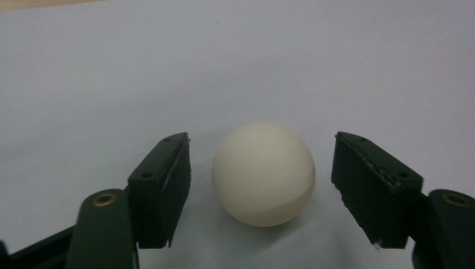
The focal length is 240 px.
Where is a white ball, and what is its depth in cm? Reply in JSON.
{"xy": [262, 163], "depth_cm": 8.1}
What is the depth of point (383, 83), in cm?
15.9
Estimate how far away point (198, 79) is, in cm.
14.6
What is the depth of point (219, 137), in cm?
12.6
